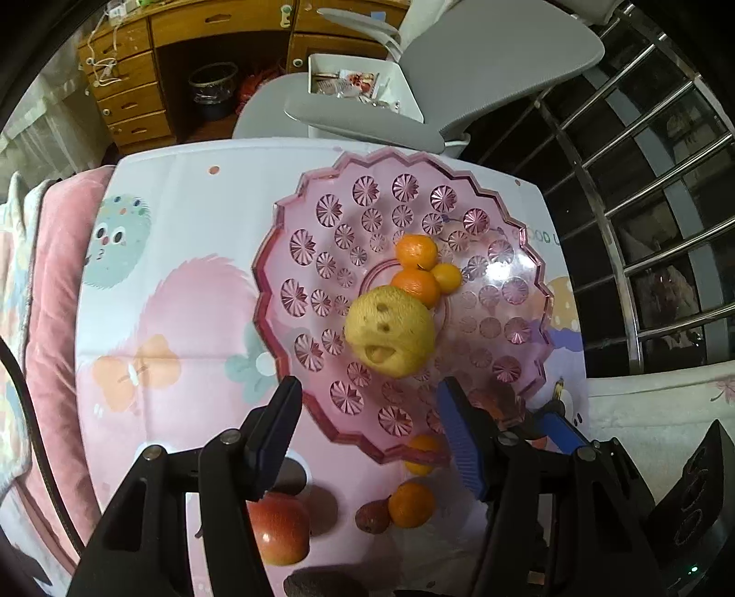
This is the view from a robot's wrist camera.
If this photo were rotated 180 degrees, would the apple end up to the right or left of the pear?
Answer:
Right
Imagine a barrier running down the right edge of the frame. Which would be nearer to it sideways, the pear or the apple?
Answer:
The pear
